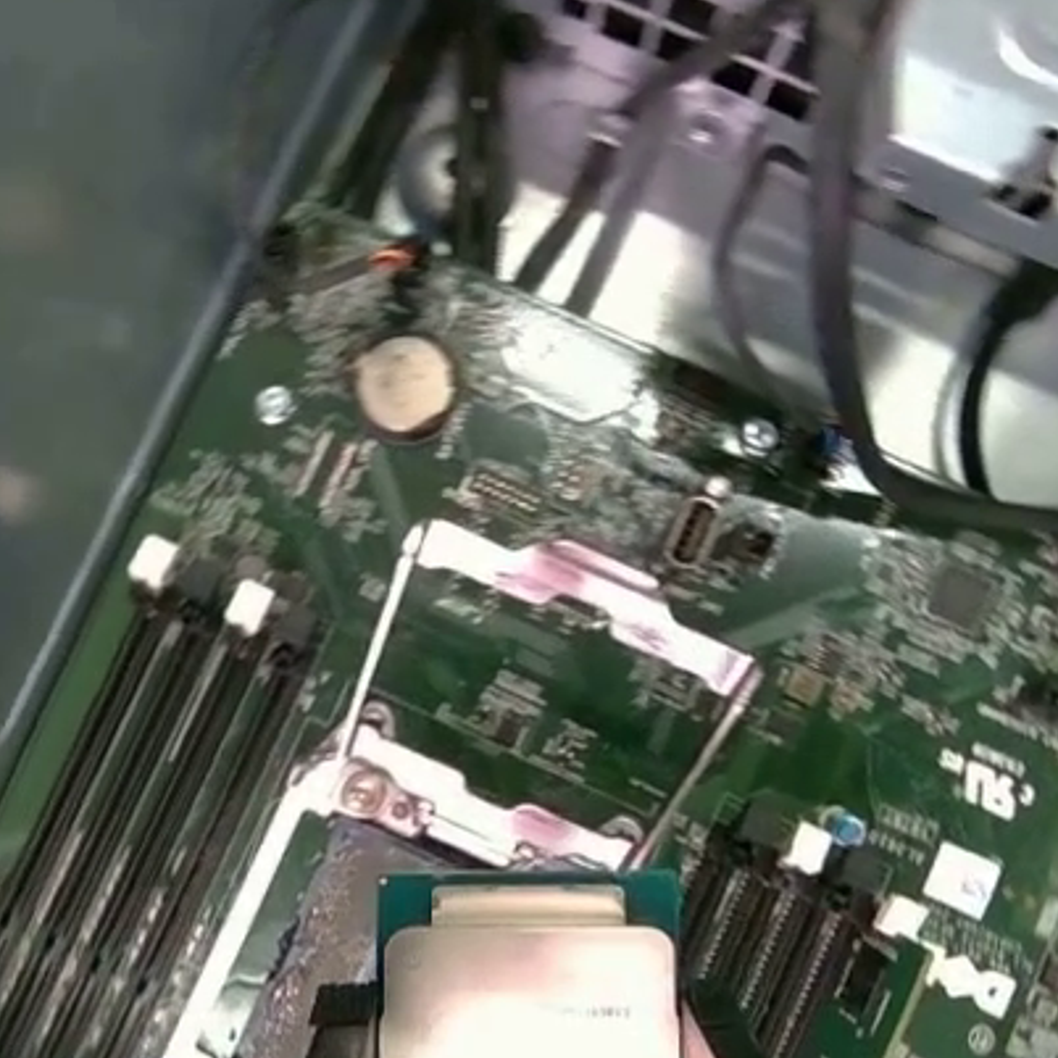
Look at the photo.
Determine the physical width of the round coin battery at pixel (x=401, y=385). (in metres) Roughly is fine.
0.02 metres
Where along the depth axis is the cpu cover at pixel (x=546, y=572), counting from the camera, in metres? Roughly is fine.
0.21 metres
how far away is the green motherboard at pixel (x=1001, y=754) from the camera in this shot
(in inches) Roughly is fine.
8 inches
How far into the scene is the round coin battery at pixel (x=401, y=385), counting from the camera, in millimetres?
213 millimetres
